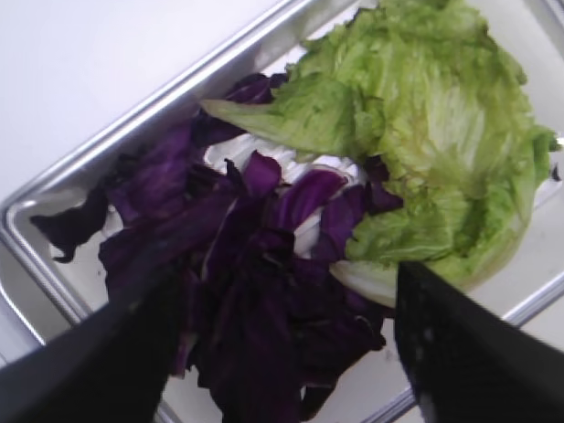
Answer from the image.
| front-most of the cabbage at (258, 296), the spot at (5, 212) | spot at (5, 212) |
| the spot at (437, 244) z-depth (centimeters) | 18.2 |
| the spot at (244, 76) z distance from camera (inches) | 7.1 |
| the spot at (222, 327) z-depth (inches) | 6.8 |
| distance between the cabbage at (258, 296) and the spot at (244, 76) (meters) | 0.088 |
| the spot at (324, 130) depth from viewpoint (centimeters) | 17.8 |
